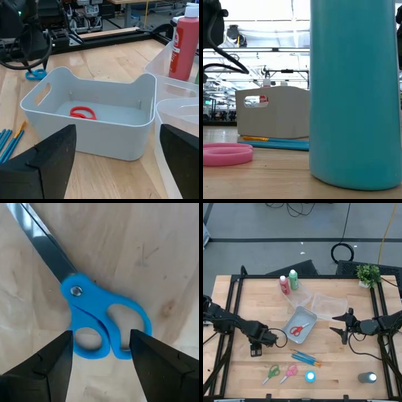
Input: Please report the up or down distance, in the wrist camera image, between the gripper's pointing line and the blue scissors located at (x=95, y=315).
Output: 1.1 cm up
Input: How far does the blue scissors located at (x=95, y=315) sit to either side of the jaws?
Output: 0.3 cm left
Input: How far should the end effector advance along its axis to be level with the blue scissors located at (x=95, y=315)?
Output: 0.5 cm
